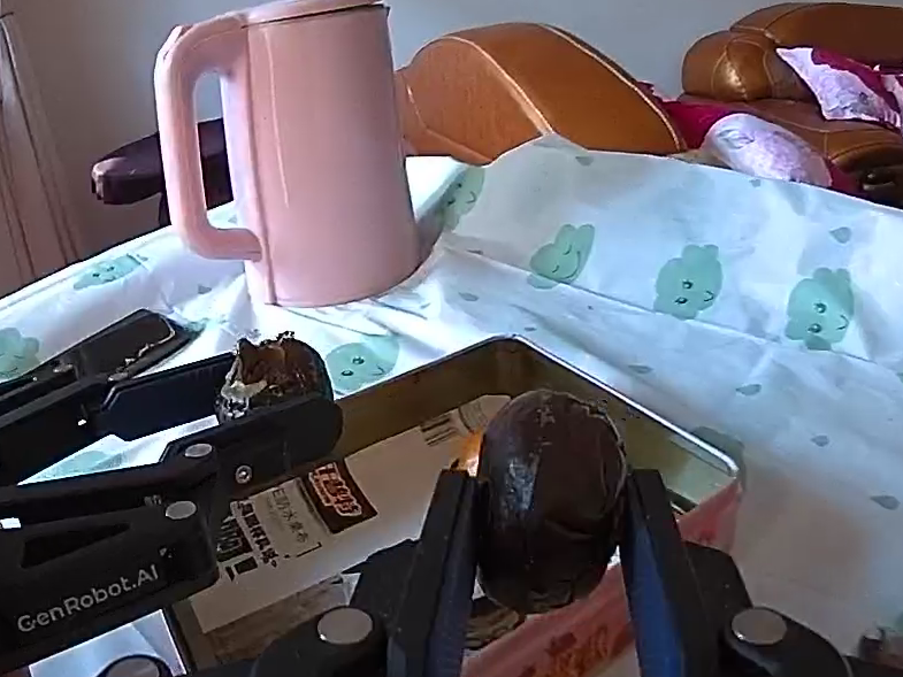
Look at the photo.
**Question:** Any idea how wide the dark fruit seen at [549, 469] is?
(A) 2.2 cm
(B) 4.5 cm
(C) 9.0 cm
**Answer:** A

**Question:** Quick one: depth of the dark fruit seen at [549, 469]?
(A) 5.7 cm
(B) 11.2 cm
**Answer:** B

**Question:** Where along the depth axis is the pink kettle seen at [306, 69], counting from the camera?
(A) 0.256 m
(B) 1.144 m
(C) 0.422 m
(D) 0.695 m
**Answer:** C

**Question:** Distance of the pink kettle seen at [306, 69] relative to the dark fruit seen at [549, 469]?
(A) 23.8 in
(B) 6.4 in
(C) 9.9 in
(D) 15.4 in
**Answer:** D

